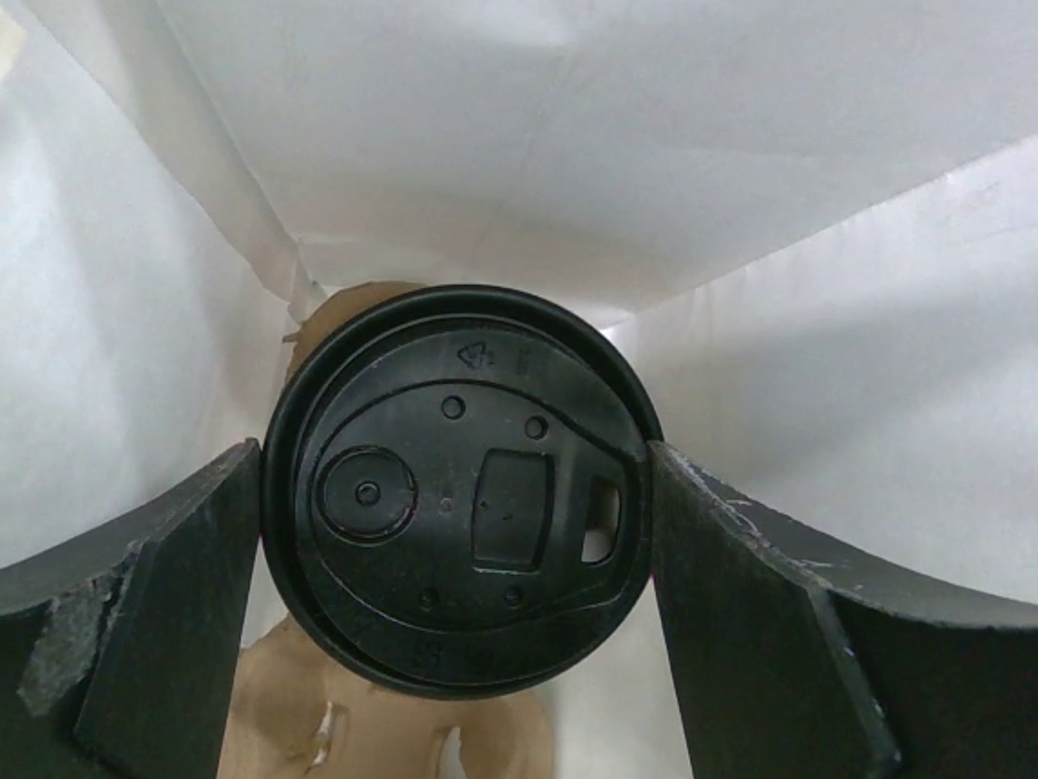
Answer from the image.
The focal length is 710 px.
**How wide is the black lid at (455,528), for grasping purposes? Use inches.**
3.0

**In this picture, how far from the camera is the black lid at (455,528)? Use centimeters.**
13.9

